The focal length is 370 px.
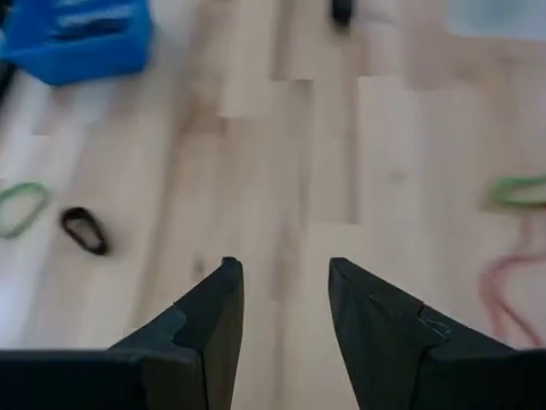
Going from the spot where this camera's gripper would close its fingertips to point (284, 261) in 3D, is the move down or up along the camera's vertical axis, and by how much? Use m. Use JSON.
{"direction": "down", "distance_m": 0.024}

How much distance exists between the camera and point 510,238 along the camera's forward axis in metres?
0.277

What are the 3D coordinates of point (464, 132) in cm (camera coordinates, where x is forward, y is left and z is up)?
(32.0, -16.2, 6.1)

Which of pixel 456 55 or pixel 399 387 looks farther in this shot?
pixel 456 55

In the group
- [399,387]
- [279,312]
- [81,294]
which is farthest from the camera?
[81,294]

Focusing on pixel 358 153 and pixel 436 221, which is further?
pixel 358 153

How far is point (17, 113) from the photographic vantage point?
1.324 feet

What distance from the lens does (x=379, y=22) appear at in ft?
1.277

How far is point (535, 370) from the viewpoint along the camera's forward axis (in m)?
0.039

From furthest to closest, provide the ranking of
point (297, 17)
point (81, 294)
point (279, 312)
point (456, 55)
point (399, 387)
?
point (297, 17) → point (456, 55) → point (81, 294) → point (279, 312) → point (399, 387)

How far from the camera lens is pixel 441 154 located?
31.4 cm

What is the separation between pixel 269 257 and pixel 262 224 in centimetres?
2.9

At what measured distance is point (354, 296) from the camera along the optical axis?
8.4 cm

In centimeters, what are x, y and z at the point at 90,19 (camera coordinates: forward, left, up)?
(43.9, 22.5, 22.7)

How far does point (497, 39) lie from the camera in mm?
359

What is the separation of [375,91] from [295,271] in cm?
18.8

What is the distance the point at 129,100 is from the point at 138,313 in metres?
0.228

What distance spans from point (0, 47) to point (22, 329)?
288 mm

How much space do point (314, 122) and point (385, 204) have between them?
0.333ft

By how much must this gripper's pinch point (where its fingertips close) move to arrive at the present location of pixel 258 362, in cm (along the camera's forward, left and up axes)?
(15.1, 1.5, -9.2)

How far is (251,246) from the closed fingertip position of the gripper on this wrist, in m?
0.191

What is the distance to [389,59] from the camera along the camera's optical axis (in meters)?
0.365

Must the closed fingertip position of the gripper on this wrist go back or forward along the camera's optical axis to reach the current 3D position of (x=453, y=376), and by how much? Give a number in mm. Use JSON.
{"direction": "back", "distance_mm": 58}

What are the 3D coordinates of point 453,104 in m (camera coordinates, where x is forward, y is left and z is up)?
(0.334, -0.159, 0.089)

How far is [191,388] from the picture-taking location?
2.01 inches

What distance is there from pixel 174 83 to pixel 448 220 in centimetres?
29.7

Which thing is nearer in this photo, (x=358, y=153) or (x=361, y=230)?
(x=361, y=230)
